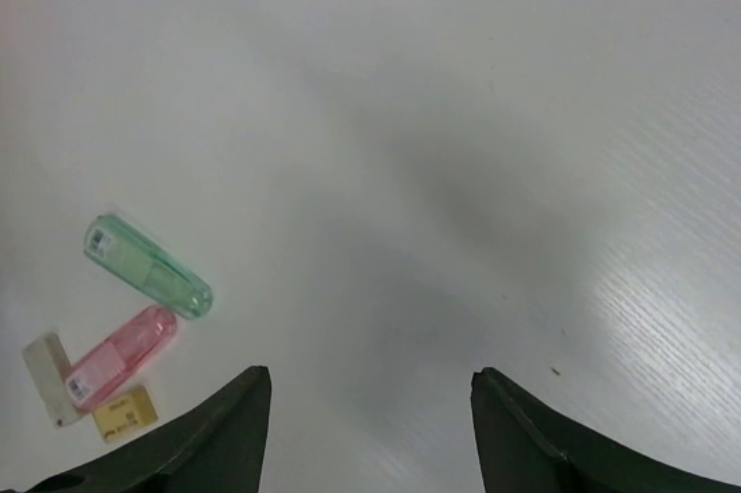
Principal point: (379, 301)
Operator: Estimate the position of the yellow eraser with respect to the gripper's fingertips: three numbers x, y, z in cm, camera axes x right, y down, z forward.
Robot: -13.9, 4.1, 16.0
